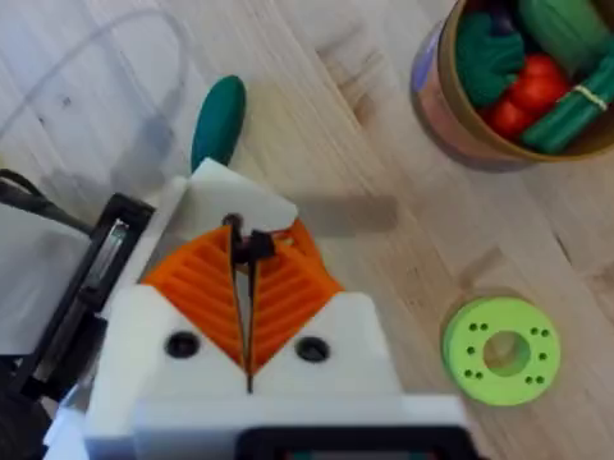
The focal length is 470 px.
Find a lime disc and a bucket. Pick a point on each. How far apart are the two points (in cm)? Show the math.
Lime disc: pixel (500, 348), depth ~ 39.2 cm
Bucket: pixel (438, 104), depth ~ 33.1 cm
Difference across the image ~ 20.5 cm
Depth difference = 39.2 - 33.1 = 6.1 cm
Distance = sqrt(difference across the image**2 + depth difference**2) = sqrt(20.5**2 + 6.1**2) = 21.4 cm
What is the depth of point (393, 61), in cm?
38.7
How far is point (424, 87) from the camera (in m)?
0.347
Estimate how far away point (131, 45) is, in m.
0.392
